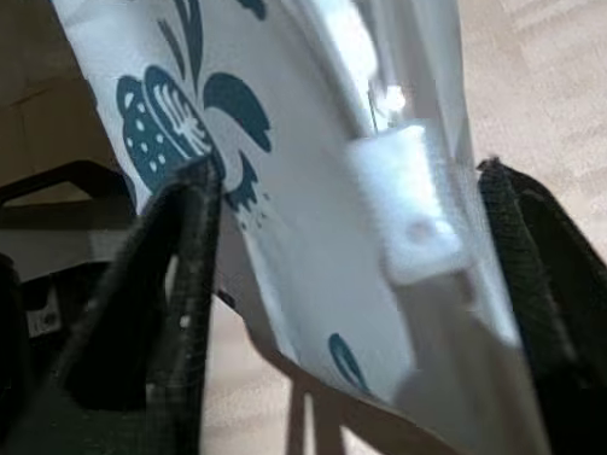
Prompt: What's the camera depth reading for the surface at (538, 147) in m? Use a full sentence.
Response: Looking through the camera, the surface at (538, 147) is about 0.232 m away.

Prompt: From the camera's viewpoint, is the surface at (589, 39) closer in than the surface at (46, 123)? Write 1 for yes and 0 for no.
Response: 1

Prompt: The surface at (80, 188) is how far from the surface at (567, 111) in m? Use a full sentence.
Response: In the real scene, the surface at (567, 111) and the surface at (80, 188) are separated by 0.743 m, point to point.

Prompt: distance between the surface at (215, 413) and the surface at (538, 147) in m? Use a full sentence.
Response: From the surface at (215, 413) to the surface at (538, 147) it is 0.124 m.

